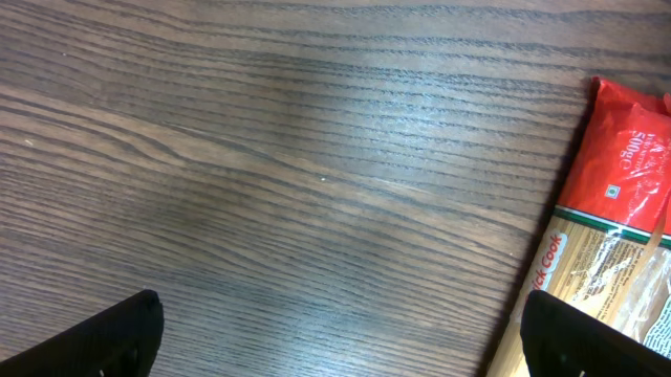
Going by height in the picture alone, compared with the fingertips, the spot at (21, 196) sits higher.
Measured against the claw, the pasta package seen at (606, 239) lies right.
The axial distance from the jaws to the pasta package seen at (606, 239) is 6.7 cm.
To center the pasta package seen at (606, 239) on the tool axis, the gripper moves 13.3 cm to the right and 2.2 cm down.
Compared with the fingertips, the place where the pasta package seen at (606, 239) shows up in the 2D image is higher.
